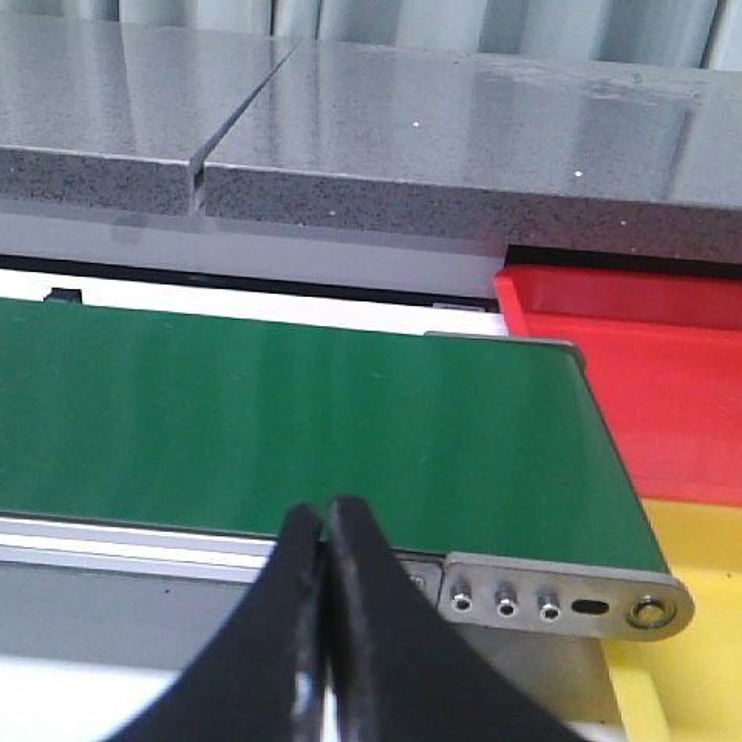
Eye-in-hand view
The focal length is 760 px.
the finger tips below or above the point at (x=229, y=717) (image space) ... above
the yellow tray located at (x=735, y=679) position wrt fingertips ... right 15.6 centimeters, down 15.0 centimeters and forward 13.6 centimeters
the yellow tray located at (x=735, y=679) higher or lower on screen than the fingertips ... lower
